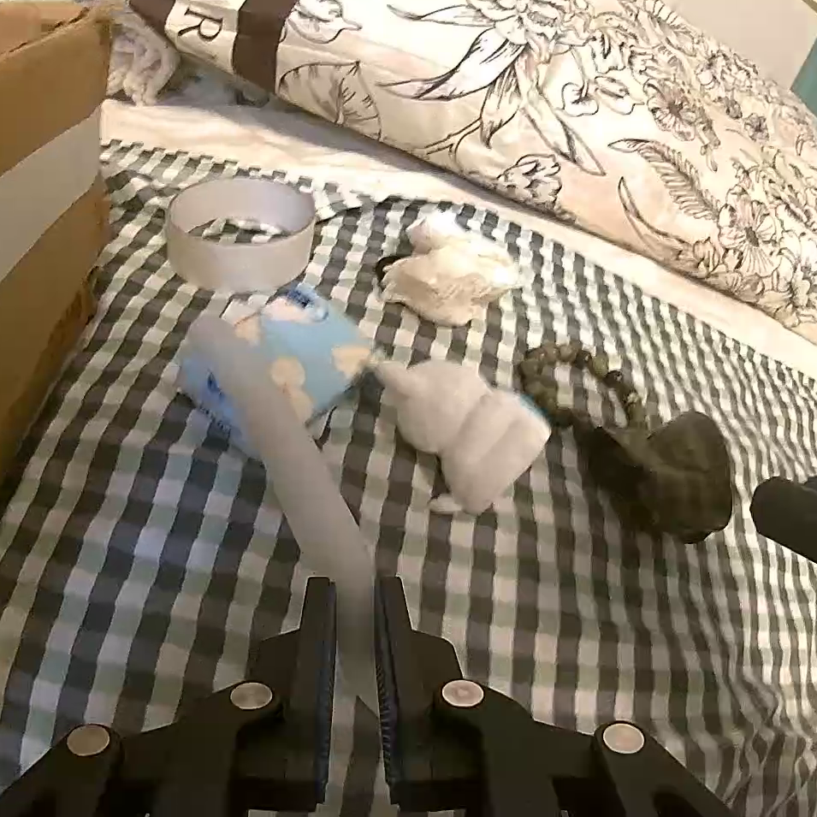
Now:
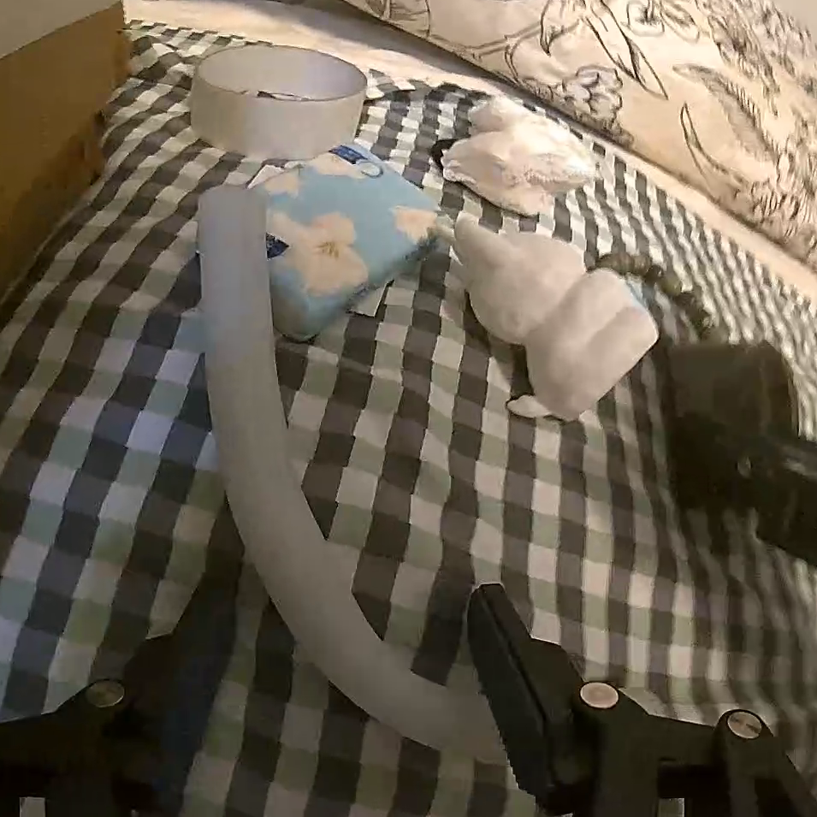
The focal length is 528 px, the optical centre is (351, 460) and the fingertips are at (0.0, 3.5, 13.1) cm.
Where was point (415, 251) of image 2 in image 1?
[351, 386]
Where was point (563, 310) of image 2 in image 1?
[462, 432]
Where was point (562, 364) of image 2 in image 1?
[463, 476]
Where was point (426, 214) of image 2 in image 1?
[361, 352]
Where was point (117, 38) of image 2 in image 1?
[100, 209]
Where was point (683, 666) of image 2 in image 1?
[588, 707]
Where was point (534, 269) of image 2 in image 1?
[436, 399]
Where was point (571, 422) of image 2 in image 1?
[484, 512]
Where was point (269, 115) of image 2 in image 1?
[232, 256]
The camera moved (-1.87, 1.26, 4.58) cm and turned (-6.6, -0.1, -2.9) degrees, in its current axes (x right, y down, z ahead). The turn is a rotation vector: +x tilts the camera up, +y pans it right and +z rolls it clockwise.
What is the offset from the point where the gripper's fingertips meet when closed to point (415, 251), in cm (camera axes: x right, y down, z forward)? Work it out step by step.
Same point in image 1: (351, 386)
Lens distortion: too large to triangulate
Depth by eye ≈ 15.9 cm
Right of the camera ≈ 2.1 cm
Down from the camera ≈ -6.7 cm
From the fingertips = (right, down, depth) - fingertips = (2.1, -6.7, 15.9) - (0.0, 3.5, 13.1) = (2.1, -10.2, 2.8) cm
If I closed now, would that point be between the fingertips? no
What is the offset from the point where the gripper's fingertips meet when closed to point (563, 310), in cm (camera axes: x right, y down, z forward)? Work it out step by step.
Same point in image 1: (462, 432)
Lens distortion: too large to triangulate
Depth by eye ≈ 13.7 cm
Right of the camera ≈ 6.0 cm
Down from the camera ≈ -4.2 cm
From the fingertips = (right, down, depth) - fingertips = (6.0, -4.2, 13.7) - (0.0, 3.5, 13.1) = (6.0, -7.7, 0.6) cm
If I closed now, would that point be between the fingertips? no
